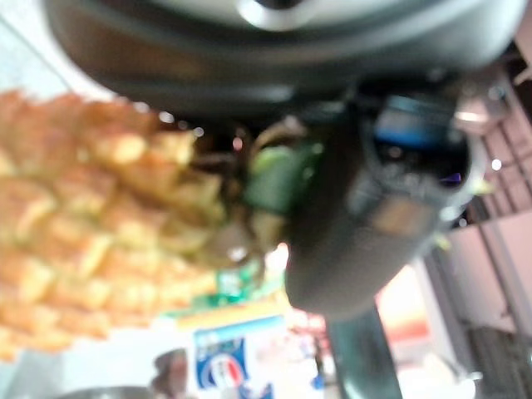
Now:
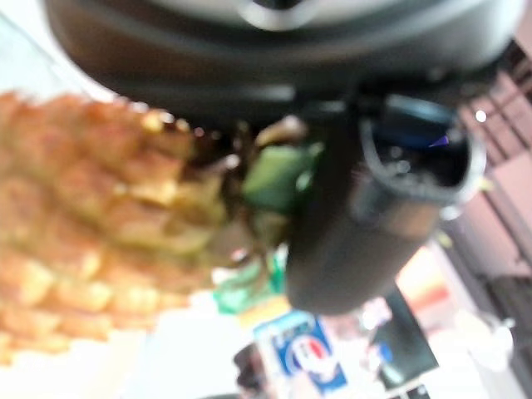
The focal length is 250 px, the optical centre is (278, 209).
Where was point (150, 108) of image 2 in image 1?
on the gripper
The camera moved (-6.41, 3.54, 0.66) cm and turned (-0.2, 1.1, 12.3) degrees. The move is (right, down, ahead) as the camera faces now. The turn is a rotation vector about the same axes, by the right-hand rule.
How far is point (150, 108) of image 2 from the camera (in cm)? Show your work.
In image 1: it moves with the camera, so can't triangulate
Estimated depth ≈ 5.7 cm
